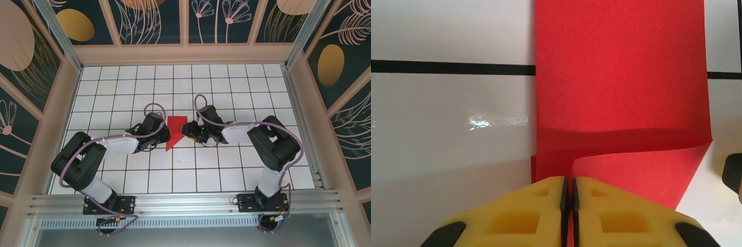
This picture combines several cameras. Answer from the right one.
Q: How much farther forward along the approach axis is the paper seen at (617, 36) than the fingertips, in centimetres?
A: 5.8 centimetres.
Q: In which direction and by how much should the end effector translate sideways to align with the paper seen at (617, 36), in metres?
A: 0.021 metres to the right.
